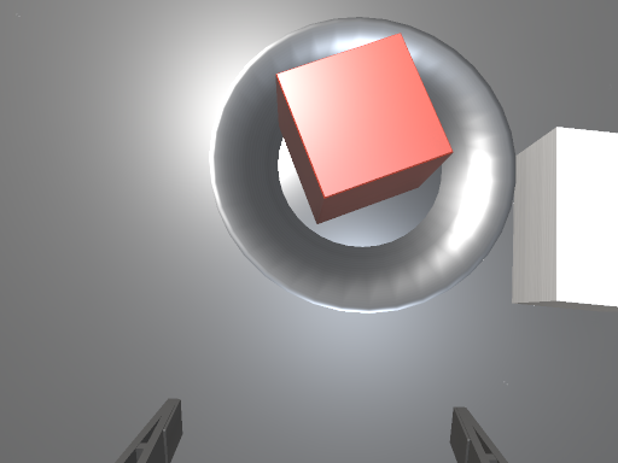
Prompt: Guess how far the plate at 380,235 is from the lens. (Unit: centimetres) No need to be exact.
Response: 27 cm.

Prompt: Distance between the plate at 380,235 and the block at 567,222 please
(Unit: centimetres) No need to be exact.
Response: 9 cm.

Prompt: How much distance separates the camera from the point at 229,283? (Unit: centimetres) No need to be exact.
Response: 26 cm.

